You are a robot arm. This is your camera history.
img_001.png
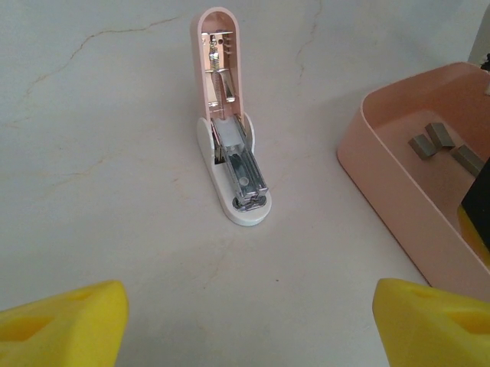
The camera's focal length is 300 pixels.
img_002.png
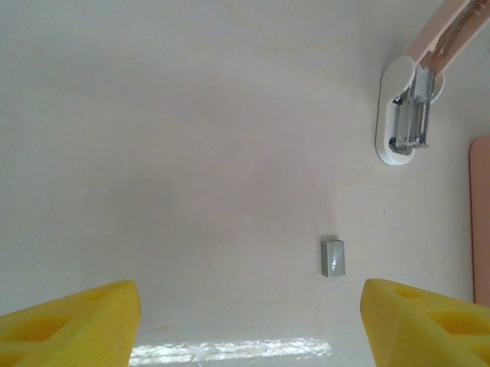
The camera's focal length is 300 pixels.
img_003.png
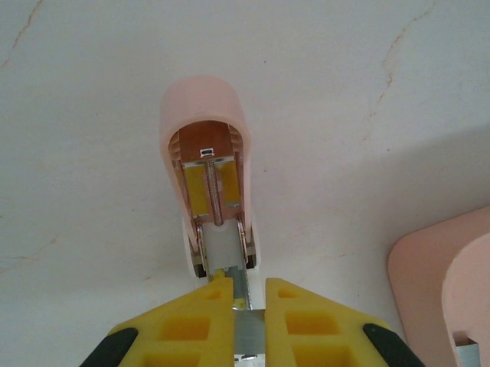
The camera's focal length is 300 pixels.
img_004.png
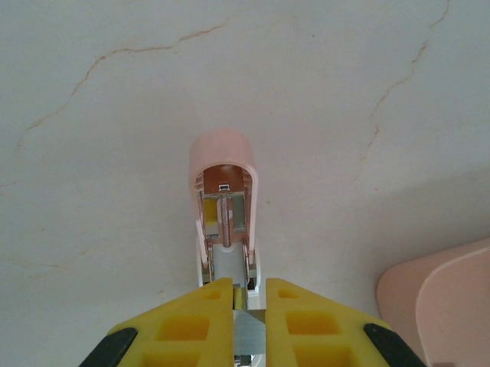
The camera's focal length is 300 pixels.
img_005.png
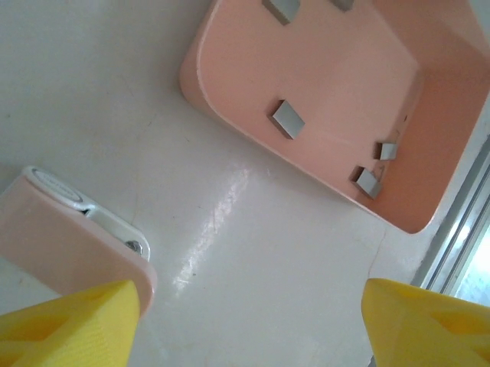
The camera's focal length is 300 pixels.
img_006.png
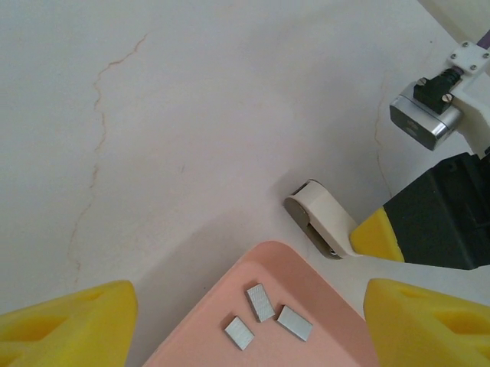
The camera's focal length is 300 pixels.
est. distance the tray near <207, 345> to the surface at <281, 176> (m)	0.138
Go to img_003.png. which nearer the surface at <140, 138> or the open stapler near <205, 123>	open stapler near <205, 123>
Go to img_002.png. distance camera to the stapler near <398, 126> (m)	0.189
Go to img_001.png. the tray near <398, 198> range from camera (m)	0.166
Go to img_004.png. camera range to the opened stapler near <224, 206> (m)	0.116
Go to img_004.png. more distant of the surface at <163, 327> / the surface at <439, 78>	surface at <439, 78>
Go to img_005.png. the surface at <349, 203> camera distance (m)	0.214
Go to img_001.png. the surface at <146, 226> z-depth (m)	0.156
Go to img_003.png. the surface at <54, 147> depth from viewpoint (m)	0.127
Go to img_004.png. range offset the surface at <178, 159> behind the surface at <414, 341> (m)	0.044
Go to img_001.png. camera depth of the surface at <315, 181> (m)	0.192
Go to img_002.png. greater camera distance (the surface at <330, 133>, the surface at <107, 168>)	surface at <330, 133>
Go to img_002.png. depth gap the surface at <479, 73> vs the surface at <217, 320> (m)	0.075
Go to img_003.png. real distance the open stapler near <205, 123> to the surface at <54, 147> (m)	0.091
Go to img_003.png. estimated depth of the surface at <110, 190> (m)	0.129
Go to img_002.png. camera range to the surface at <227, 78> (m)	0.167
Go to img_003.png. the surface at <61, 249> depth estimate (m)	0.126
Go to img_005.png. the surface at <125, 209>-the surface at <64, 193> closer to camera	surface at <64, 193>
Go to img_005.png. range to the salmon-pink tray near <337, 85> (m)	0.188
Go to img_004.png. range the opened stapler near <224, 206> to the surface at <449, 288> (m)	0.128
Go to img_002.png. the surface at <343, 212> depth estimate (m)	0.187
